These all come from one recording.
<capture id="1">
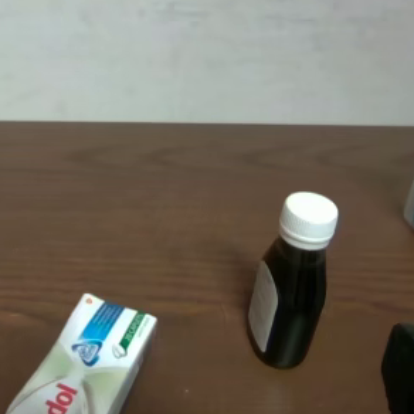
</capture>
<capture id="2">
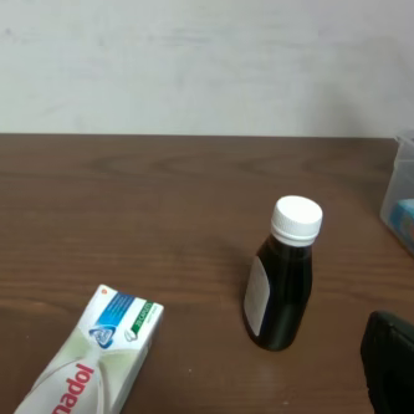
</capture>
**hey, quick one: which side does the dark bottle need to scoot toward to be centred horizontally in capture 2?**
left

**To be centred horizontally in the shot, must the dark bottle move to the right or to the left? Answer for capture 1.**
left

